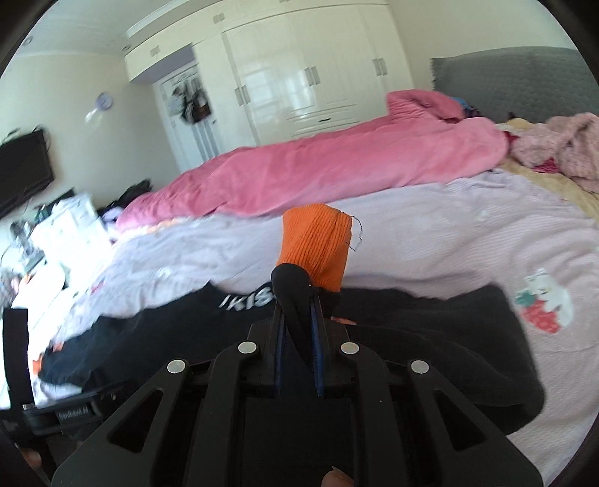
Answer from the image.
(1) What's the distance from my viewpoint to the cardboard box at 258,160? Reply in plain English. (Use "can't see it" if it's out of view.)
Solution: can't see it
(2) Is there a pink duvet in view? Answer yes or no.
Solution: Yes
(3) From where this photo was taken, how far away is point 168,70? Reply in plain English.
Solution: Point 168,70 appears at a camera distance of 216 centimeters.
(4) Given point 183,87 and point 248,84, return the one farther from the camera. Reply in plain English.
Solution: Measured from the camera, the farther of point 183,87 and point 248,84 is point 183,87.
